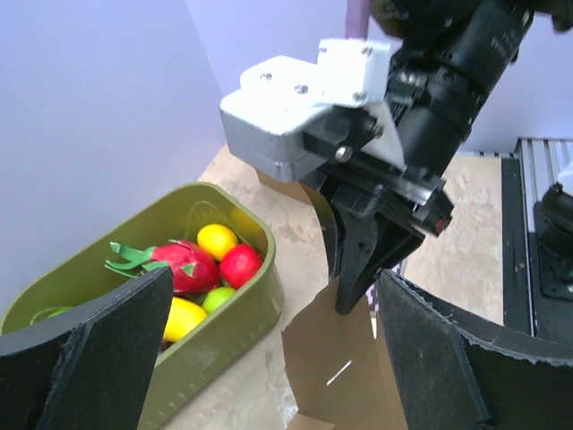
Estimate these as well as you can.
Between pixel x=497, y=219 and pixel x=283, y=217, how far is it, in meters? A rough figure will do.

~0.42 m

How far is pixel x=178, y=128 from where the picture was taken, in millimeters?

~833 mm

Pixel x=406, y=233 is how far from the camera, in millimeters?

~220 mm

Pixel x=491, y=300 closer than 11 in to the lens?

No

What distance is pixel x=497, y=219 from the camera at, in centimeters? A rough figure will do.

~64 cm

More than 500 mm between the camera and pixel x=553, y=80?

Yes

